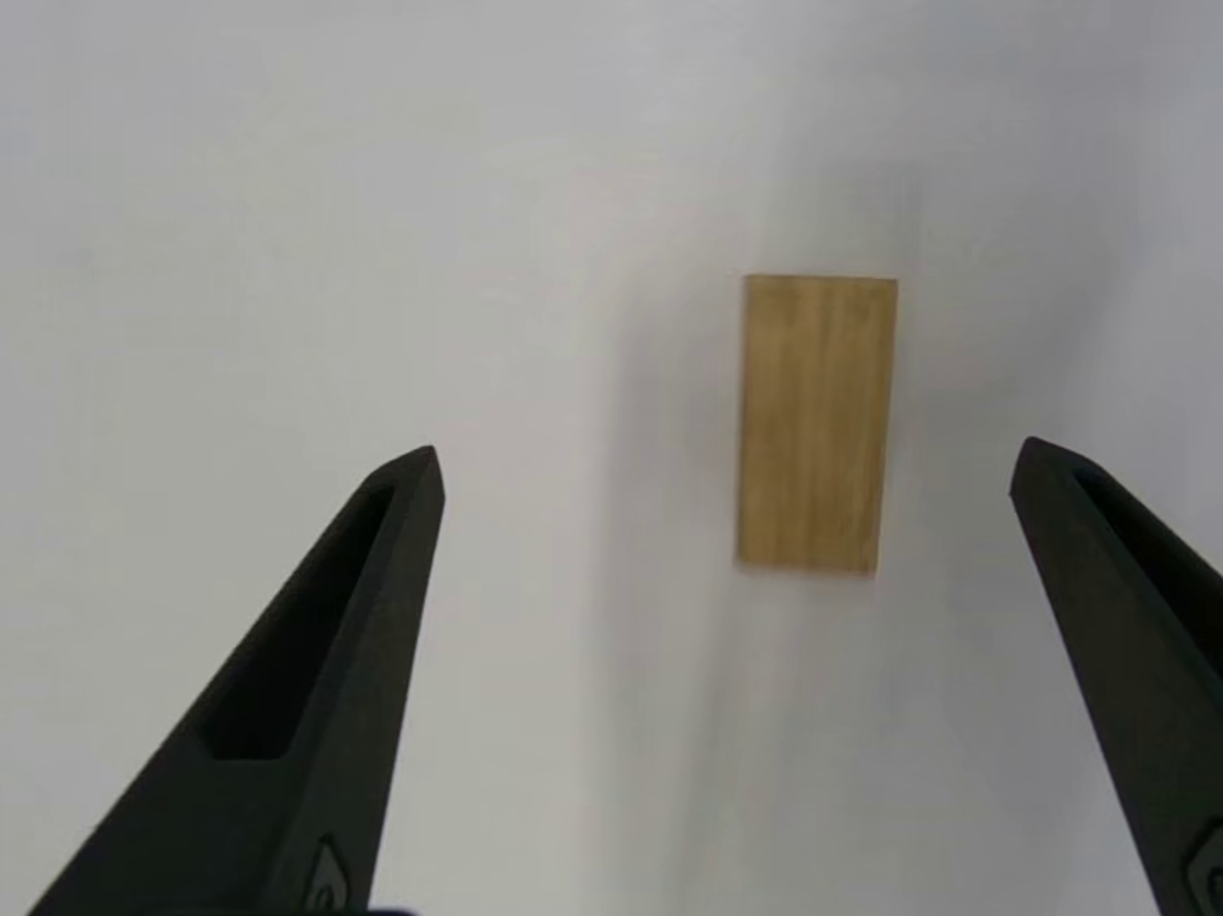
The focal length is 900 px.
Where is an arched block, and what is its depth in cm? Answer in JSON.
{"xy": [819, 423], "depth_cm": 17.5}
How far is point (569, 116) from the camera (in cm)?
19.8
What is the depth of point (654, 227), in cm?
20.1
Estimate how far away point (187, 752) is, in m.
0.075
